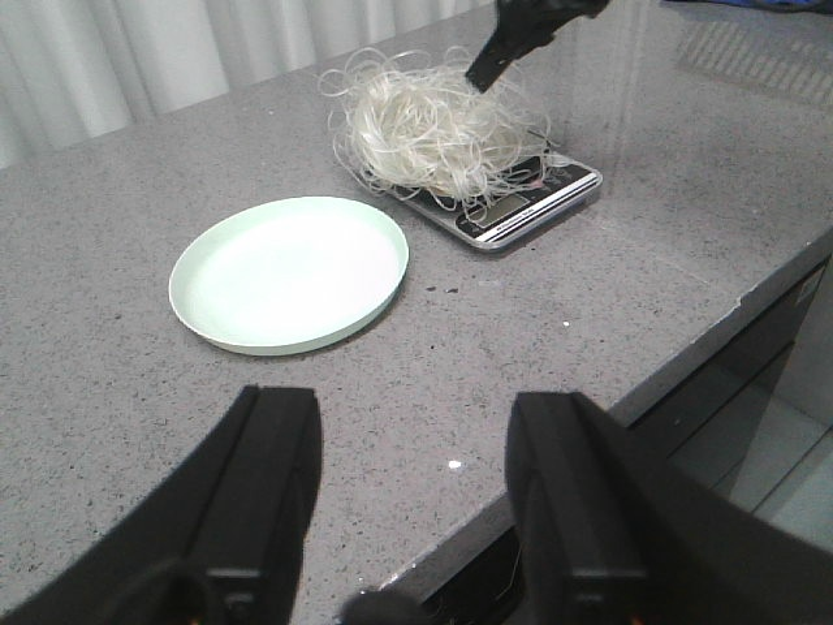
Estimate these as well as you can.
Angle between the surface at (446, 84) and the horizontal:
14 degrees
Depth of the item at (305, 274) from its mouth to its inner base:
0.6 inches
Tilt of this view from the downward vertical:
48 degrees
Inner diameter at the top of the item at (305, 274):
6.9 inches
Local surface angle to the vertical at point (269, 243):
88 degrees
